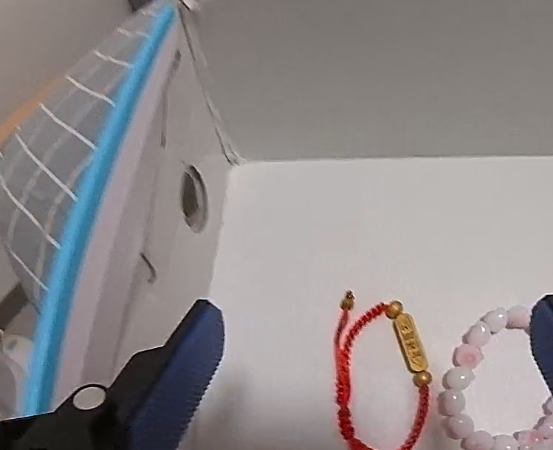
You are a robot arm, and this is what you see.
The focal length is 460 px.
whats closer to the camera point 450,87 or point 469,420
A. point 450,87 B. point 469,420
B

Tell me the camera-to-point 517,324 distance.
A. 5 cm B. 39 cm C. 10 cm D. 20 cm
D

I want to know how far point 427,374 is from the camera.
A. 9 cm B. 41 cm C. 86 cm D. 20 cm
D

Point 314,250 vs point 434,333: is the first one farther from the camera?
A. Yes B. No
A

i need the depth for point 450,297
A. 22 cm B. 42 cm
A

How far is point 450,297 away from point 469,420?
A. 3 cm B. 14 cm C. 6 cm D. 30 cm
C

